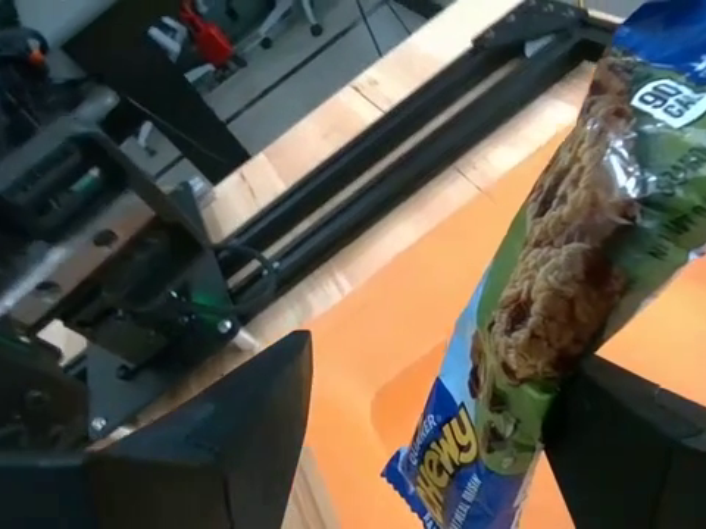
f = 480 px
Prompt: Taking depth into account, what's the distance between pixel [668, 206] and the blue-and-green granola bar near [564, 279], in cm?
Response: 1.8

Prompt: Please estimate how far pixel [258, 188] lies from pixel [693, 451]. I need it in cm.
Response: 41.2

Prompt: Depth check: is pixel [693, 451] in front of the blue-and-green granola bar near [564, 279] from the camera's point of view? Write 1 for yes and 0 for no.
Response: 1

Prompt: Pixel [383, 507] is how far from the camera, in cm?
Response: 22.8

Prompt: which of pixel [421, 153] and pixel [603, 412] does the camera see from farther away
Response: pixel [421, 153]

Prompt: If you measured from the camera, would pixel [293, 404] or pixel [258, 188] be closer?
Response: pixel [293, 404]

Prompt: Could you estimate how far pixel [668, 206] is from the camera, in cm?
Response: 6.5

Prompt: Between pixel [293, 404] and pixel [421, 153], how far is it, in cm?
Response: 26.9

